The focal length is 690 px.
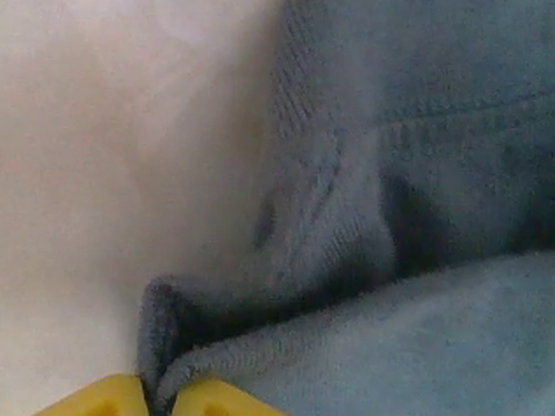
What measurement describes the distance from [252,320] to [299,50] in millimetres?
45

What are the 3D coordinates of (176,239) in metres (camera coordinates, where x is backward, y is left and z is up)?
(-0.113, 0.017, -0.005)

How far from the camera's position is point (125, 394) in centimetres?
8.5

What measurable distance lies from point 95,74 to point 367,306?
0.059 metres

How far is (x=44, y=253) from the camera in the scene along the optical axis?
10.2 cm

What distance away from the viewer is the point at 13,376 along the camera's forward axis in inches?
4.15

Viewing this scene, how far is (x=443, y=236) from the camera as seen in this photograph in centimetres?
13.3

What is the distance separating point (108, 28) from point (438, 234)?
0.232 feet

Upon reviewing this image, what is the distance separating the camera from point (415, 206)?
0.129m

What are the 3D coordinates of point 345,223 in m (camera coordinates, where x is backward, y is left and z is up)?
(-0.119, -0.011, -0.003)

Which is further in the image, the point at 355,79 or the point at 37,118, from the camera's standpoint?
the point at 355,79

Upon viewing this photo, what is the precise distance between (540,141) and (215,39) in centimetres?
6.7

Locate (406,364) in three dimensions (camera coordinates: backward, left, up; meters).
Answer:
(-0.128, -0.022, -0.027)

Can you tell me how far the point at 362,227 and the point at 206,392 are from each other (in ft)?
0.151

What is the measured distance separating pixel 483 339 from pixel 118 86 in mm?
82

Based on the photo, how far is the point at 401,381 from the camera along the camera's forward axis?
129 mm

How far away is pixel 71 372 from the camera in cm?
11.0

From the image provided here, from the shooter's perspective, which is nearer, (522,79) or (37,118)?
(37,118)

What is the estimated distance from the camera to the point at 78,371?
0.111m

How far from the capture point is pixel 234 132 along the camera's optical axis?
0.370 feet

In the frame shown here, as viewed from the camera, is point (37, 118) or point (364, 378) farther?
point (364, 378)
